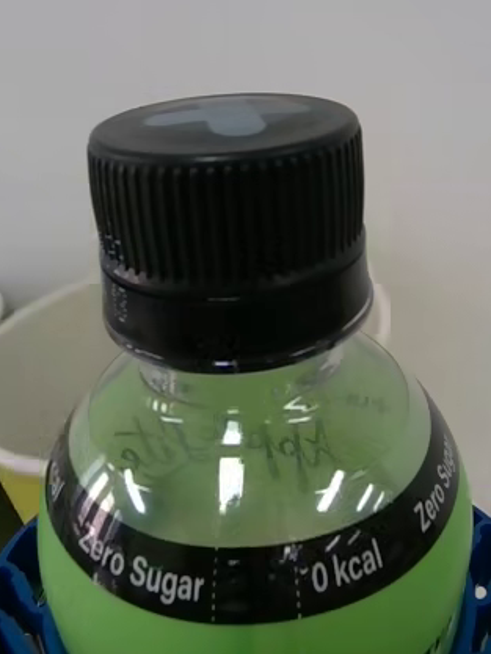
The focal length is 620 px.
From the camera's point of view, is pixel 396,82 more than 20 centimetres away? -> yes
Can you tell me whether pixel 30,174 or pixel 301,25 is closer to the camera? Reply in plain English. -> Pixel 301,25 is closest.
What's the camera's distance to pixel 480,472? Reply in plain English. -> 44.9 centimetres.
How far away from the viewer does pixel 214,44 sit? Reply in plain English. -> Looks like 33.2 centimetres.
